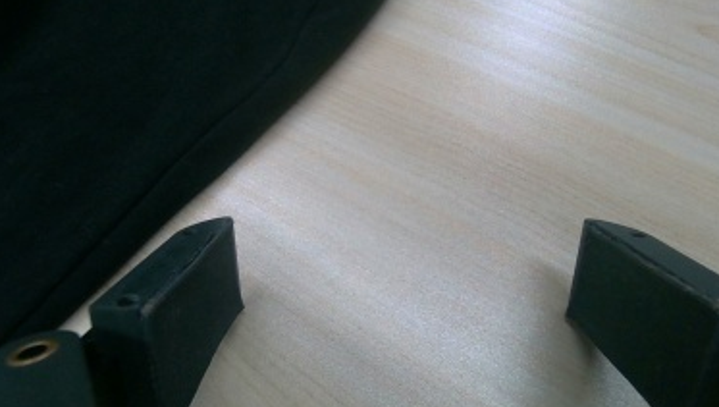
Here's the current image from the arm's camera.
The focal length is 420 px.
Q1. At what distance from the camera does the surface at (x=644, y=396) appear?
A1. Approximately 7.1 centimetres.

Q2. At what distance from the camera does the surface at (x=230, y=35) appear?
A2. Approximately 15.1 centimetres.

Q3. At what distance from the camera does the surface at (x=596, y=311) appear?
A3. Approximately 8.3 centimetres.

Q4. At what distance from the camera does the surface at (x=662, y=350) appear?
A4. Approximately 6.7 centimetres.

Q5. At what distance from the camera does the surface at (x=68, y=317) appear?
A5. Approximately 10.8 centimetres.

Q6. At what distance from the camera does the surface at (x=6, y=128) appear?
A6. Approximately 13.4 centimetres.

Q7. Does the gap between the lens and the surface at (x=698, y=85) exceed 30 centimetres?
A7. no

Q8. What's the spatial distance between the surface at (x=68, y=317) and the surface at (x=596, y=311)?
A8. 12.6 centimetres

